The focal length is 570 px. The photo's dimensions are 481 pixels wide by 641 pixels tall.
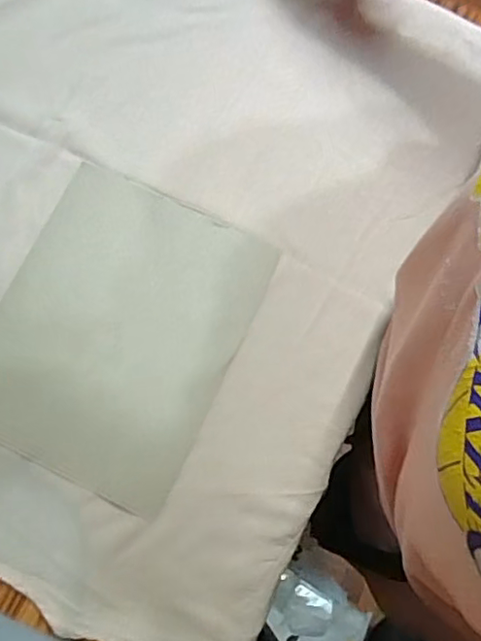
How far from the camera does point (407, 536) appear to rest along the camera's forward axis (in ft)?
1.115

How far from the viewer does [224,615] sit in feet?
1.413

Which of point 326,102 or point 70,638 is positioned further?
point 326,102

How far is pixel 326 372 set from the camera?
48.8 cm

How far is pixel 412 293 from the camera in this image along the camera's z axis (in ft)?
1.142

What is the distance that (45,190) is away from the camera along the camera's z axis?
502 millimetres

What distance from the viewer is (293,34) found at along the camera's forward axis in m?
0.576

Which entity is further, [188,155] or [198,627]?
[188,155]

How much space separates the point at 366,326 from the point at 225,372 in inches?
5.06

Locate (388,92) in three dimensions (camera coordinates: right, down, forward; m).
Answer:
(0.140, -0.221, 0.573)

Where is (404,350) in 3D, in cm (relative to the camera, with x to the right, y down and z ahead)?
(9.9, 1.9, 35.9)

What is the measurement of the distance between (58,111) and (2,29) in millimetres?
111

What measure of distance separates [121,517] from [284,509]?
5.08 inches

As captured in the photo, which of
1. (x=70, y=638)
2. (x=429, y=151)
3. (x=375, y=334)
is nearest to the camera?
(x=70, y=638)

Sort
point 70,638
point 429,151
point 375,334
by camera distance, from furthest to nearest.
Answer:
1. point 429,151
2. point 375,334
3. point 70,638

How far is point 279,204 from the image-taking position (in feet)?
1.723

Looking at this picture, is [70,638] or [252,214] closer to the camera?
[70,638]

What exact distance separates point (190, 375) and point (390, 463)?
175mm

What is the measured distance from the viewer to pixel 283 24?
1.899ft

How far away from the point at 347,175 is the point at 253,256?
124mm

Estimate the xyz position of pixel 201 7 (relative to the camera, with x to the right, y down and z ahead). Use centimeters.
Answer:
(-4.2, -31.2, 57.1)

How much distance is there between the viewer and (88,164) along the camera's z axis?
51.5 centimetres

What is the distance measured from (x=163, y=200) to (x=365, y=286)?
19.6 cm
